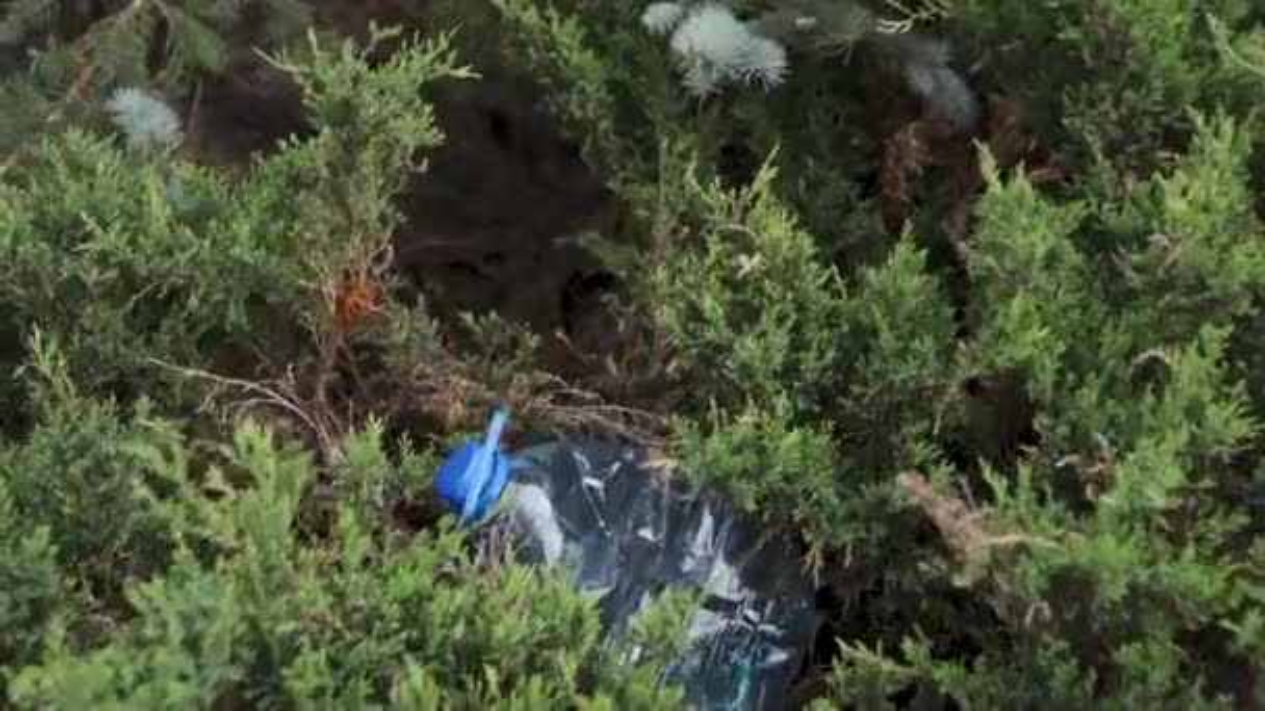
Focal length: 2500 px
How far into the scene is the blue bottle cap at (475, 472), counting from the camera? No need to be exact.
1.3 metres

